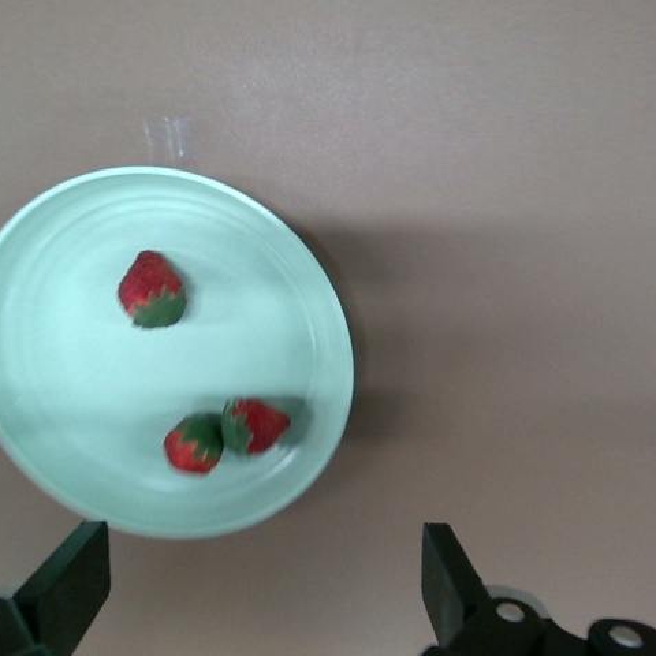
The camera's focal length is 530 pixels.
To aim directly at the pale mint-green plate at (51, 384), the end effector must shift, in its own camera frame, up.
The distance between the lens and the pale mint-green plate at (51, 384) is 291 millimeters.
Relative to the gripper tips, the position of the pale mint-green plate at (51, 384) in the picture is higher.
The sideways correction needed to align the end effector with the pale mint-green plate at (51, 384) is 128 millimeters to the left.
